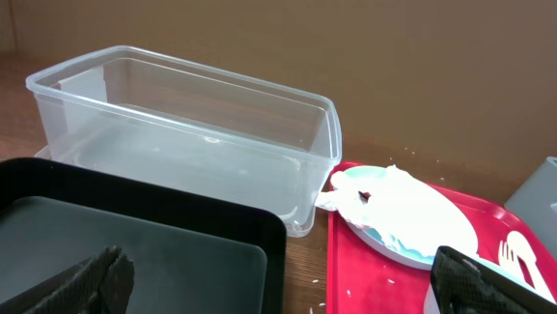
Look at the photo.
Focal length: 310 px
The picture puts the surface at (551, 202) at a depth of 44.0cm.
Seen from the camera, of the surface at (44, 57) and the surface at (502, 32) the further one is the surface at (44, 57).
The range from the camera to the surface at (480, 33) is 51.2cm.
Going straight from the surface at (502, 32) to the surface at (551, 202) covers 28.2cm.
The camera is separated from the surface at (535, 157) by 61.6cm.
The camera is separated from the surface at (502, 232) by 44.4cm.
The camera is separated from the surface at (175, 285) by 26.4cm.
